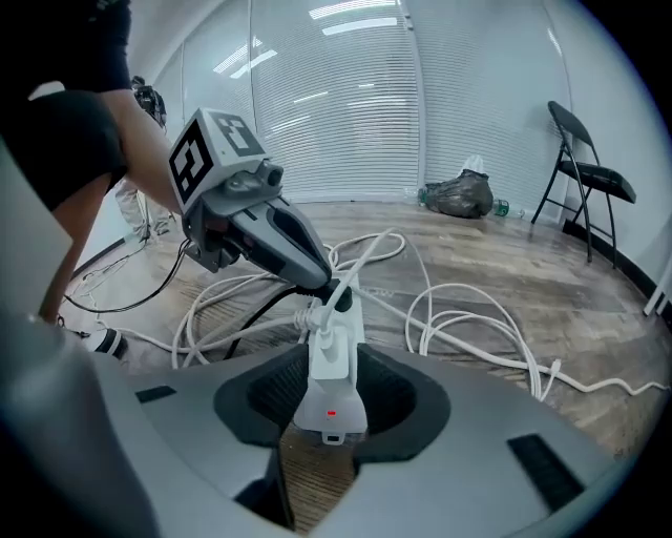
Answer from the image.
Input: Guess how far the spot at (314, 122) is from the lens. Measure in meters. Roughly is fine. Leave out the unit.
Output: 0.79
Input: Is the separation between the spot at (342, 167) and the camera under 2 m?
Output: Yes.
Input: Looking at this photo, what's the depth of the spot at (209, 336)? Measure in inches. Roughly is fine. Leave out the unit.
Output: 7
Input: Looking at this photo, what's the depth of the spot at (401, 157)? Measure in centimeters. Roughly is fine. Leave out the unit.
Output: 76
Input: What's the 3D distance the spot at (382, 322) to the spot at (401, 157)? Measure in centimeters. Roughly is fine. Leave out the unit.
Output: 95
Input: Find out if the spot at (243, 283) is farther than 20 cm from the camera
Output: Yes.
